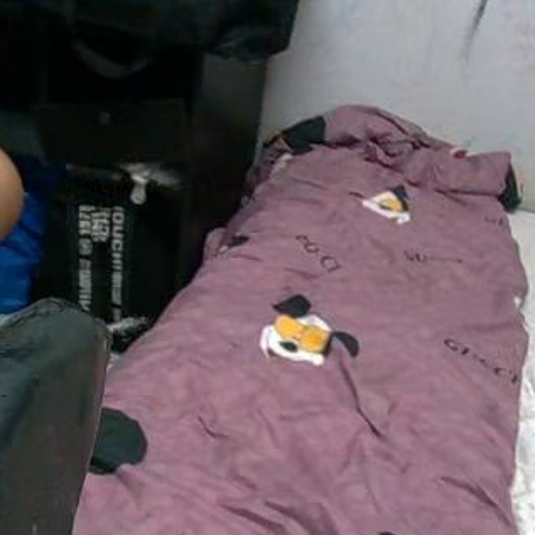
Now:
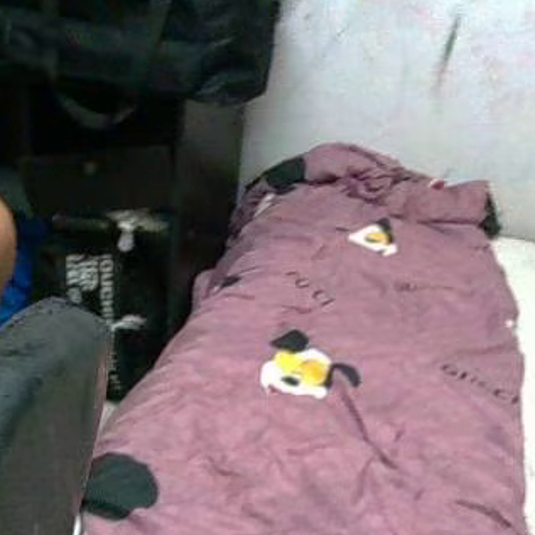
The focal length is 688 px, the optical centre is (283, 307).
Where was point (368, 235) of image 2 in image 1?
[382, 202]
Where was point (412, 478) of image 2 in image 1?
[400, 452]
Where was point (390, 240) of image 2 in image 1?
[404, 208]
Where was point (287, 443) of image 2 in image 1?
[280, 408]
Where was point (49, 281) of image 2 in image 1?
[61, 228]
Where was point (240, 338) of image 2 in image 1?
[243, 300]
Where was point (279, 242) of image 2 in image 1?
[291, 204]
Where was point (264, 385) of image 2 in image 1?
[262, 349]
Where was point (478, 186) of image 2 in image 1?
[500, 157]
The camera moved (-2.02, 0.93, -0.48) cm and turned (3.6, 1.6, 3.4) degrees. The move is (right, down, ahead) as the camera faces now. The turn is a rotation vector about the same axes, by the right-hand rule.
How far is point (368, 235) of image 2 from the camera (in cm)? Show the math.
Match in image 1: (382, 202)
Lens distortion: small
Without the rotation = (382, 202) rotated by (-3.6, -1.6, -3.4) degrees = (357, 241)
Shift in x = 357 - 368 = -11 px
Pixels from centre = 357 - 283 = 74 px
Depth = (focal length * move right - pixels from centre * move ahead) / shift = (688 * (-2.02) - 74 * (-0.48)) / (-11) = (-1389.76 - (-35.52)) / (-11) = -1354.24 / (-11) = 123.1 cm
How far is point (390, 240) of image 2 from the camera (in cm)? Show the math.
Match in image 1: (404, 208)
Lens distortion: small
Without the rotation = (404, 208) rotated by (-3.6, -1.6, -3.4) degrees = (379, 246)
Shift in x = 379 - 390 = -11 px
Pixels from centre = 379 - 283 = 96 px
Depth = (focal length * move right - pixels from centre * move ahead) / shift = (688 * (-2.02) - 96 * (-0.48)) / (-11) = (-1389.76 - (-46.08)) / (-11) = -1343.68 / (-11) = 122.2 cm
